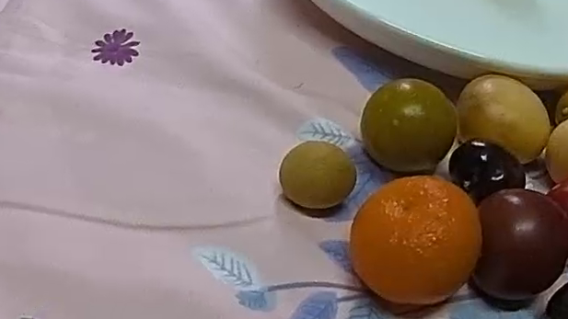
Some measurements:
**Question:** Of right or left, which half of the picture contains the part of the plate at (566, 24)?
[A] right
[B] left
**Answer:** [A]

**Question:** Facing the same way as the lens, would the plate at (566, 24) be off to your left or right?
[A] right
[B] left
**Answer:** [A]

